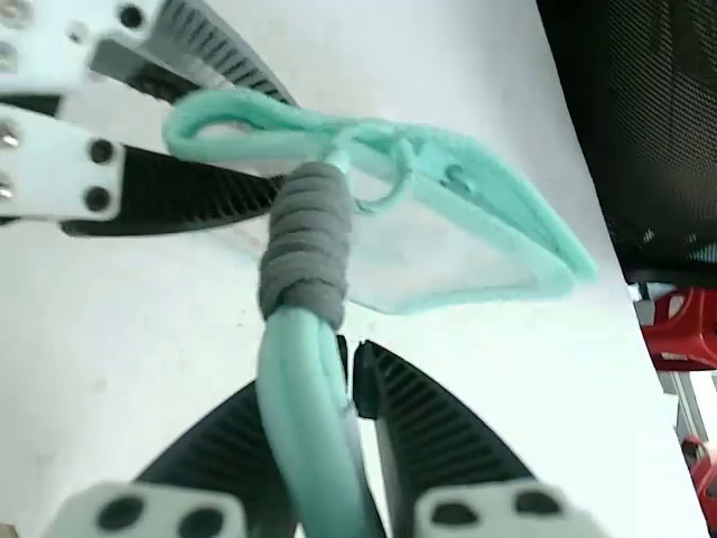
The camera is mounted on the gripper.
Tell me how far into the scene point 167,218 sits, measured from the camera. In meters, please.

0.153 meters

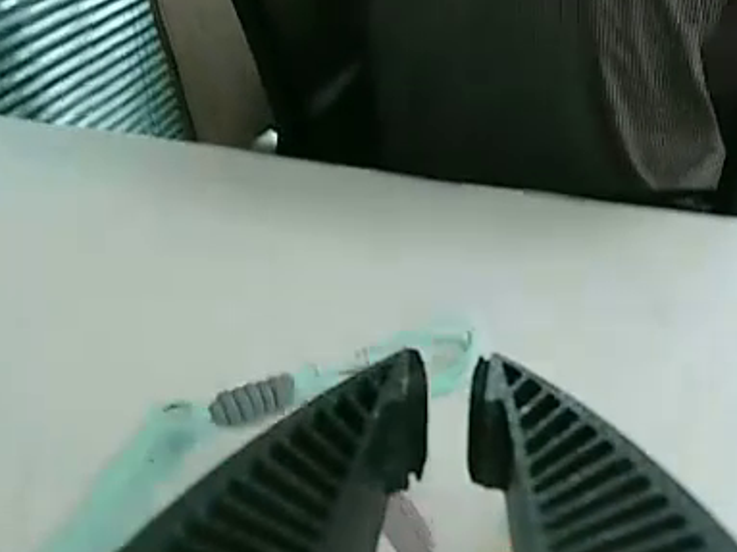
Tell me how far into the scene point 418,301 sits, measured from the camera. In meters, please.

0.479 meters

